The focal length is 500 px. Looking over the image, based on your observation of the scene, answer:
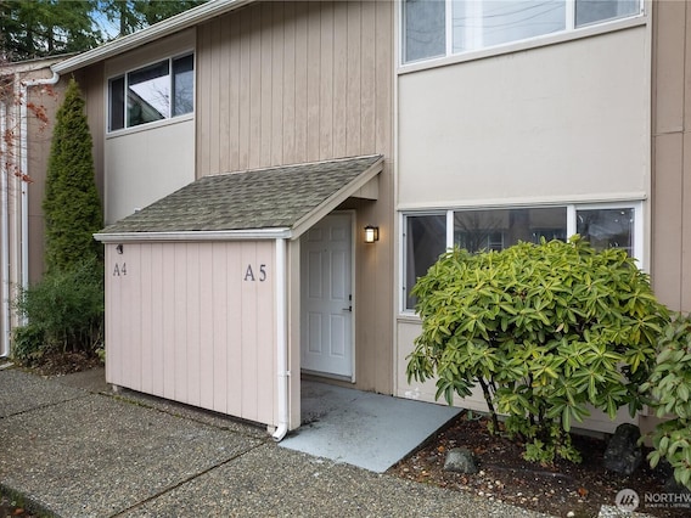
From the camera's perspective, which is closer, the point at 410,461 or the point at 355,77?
the point at 410,461

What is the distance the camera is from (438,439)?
494 centimetres

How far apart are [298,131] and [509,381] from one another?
14.9 ft

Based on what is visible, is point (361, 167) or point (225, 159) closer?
point (361, 167)

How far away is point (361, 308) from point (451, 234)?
59.1 inches

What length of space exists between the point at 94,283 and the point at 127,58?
166 inches

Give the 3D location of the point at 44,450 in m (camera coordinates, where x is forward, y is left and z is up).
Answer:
(4.57, 2.79, -1.77)

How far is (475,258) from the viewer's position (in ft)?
15.3

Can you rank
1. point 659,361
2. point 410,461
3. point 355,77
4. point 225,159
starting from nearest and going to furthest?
point 659,361
point 410,461
point 355,77
point 225,159

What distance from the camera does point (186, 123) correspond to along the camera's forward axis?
27.7 feet

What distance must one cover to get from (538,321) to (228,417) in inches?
136

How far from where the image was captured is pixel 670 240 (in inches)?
185

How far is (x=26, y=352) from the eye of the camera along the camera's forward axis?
8.34 metres

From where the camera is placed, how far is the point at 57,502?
142 inches

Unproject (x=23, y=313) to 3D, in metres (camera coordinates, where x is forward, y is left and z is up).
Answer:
(8.23, 5.37, -0.90)

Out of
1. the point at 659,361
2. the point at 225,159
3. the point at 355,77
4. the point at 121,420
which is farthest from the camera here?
the point at 225,159

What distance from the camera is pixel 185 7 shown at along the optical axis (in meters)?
13.6

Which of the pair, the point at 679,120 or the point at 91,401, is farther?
the point at 91,401

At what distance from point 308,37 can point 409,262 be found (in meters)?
3.47

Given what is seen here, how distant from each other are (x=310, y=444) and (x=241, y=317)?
146 cm

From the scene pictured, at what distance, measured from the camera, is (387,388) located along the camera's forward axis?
623 cm

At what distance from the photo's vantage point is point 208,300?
554cm

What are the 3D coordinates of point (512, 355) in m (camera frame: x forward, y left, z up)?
(3.96, -1.32, -0.76)
